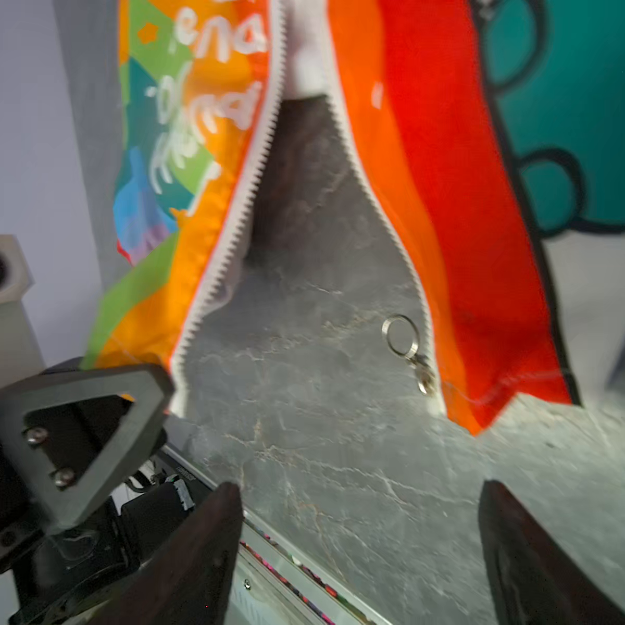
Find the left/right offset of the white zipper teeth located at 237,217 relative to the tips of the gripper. left: 53 mm
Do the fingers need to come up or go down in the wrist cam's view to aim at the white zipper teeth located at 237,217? up
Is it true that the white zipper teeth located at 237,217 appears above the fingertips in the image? yes
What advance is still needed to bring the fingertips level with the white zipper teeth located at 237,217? approximately 98 mm
